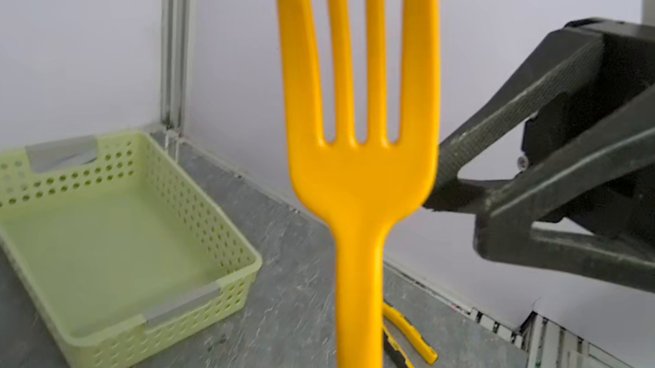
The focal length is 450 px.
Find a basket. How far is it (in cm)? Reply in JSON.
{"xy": [112, 233], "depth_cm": 59.3}
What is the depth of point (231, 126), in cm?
81.3
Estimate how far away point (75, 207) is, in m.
0.608
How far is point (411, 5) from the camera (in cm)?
6.6
